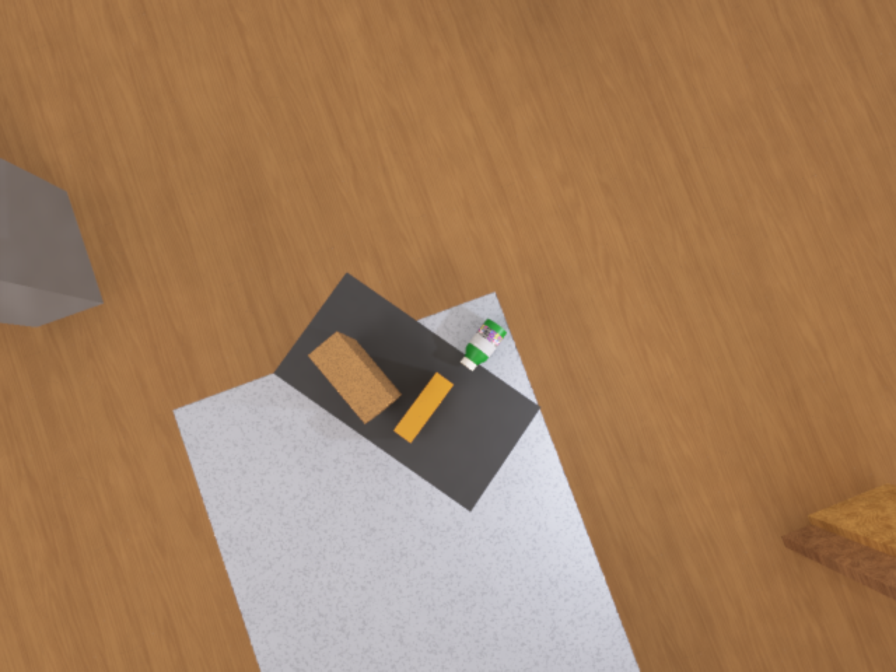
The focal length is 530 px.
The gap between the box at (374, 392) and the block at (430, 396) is 0.03 metres.
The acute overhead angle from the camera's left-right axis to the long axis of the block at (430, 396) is 54 degrees.
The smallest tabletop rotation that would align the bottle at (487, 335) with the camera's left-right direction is 53 degrees.
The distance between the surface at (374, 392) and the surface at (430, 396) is 0.17 metres.
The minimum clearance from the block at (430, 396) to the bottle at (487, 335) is 0.05 metres.
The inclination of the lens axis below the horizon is 85 degrees.
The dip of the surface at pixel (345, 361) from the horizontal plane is 0 degrees.
